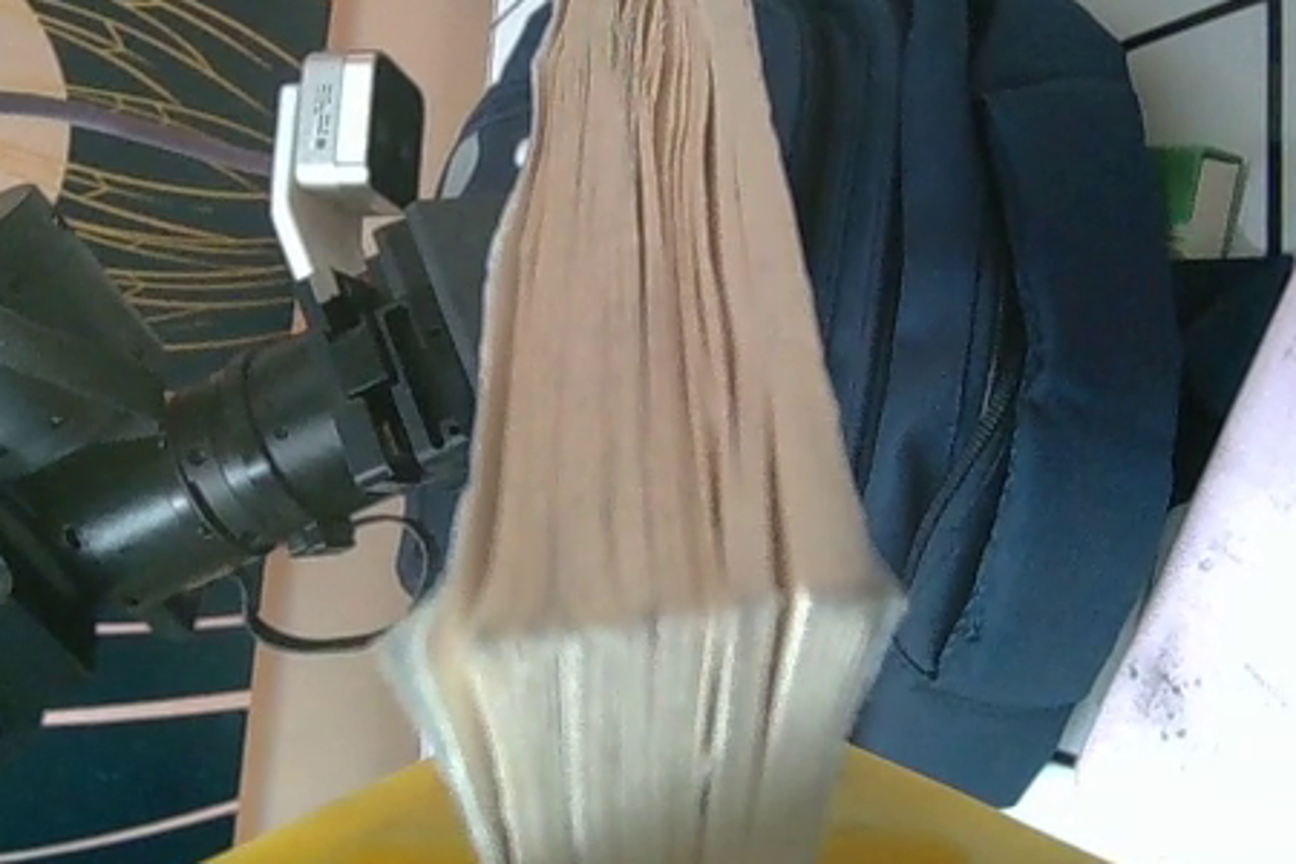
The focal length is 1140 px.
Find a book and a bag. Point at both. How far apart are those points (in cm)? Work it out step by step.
Book: at (635, 669), depth ≈ 5.1 cm
Bag: at (954, 108), depth ≈ 28.7 cm
Offset in the image plane ≈ 11.4 cm
Depth offset = 28.7 - 5.1 = 23.6 cm
Straight-line distance = √(offset in the image plane² + depth offset²) = √(11.4² + 23.6²) = 26.2 cm
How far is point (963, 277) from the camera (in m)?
0.269
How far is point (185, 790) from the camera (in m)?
0.761
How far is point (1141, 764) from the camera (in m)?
0.256
